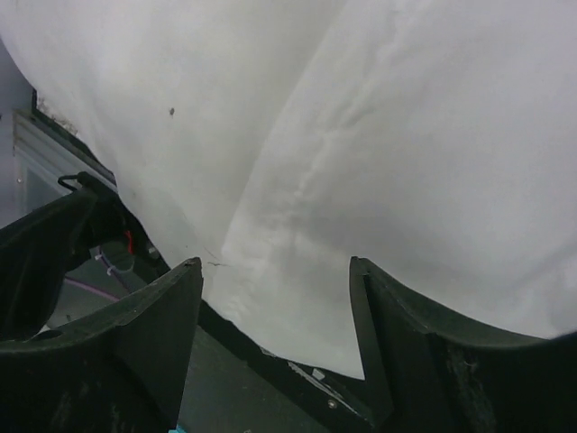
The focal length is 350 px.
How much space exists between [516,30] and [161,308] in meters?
0.16

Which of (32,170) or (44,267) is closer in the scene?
(44,267)

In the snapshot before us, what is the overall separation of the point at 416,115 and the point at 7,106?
2.394ft

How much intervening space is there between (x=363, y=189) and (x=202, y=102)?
0.10 metres

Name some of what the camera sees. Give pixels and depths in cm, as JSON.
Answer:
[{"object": "pillow", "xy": [180, 91], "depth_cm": 20.1}, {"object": "pillowcase hem", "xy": [434, 162], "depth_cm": 15.2}]

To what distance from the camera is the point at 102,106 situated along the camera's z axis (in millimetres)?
242

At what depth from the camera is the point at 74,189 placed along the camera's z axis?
1.919 feet

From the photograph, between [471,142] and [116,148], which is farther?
[116,148]

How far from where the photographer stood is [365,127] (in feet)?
0.53

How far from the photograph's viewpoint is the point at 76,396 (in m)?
0.06

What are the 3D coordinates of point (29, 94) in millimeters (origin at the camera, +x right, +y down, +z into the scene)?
(-465, -222, 619)

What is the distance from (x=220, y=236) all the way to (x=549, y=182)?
0.554 feet

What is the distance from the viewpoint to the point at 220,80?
187 mm

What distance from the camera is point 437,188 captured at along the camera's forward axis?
15.3 centimetres

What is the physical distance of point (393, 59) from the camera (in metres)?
0.15

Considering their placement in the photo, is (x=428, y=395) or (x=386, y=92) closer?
(x=428, y=395)

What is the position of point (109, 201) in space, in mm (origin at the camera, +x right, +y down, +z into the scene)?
(-275, -27, 531)

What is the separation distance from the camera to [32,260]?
0.18 m
